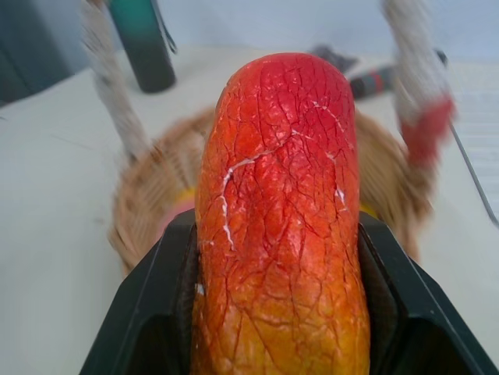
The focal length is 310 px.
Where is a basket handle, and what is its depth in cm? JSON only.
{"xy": [97, 41], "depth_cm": 15.0}
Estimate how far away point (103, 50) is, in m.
0.154
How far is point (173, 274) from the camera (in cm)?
6.1
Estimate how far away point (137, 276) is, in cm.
6.2
